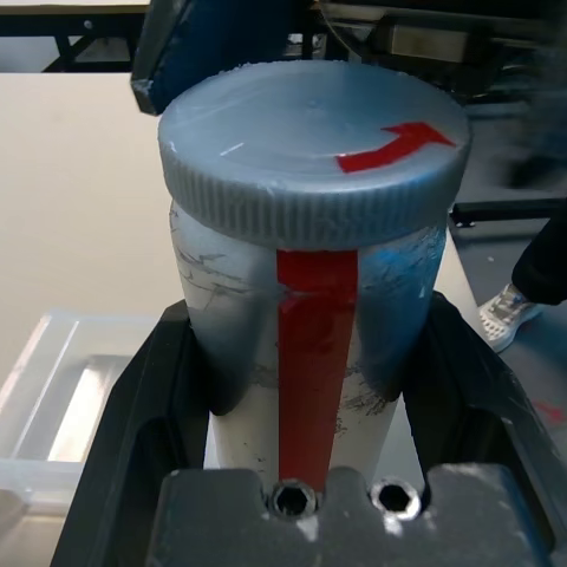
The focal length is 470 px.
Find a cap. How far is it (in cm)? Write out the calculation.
Pixel: (288, 154)
Edge pixels: (161, 155), (467, 155)
Size in the image = 467 − 161 = 306 px
Real size ≈ 4.6 cm
Distance from the camera = focal length × real size ÷ size in the image = 470 × 4.6 ÷ 306 = 7.1 cm
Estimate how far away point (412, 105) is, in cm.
7.8
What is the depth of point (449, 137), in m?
0.070
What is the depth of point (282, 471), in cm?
10.9
